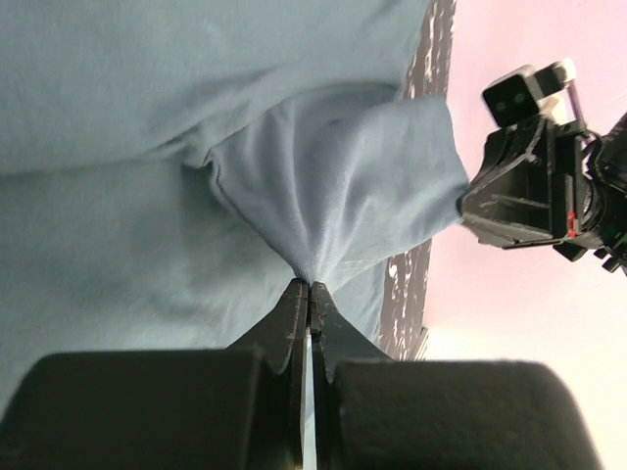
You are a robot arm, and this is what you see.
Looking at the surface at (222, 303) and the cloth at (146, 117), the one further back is the surface at (222, 303).
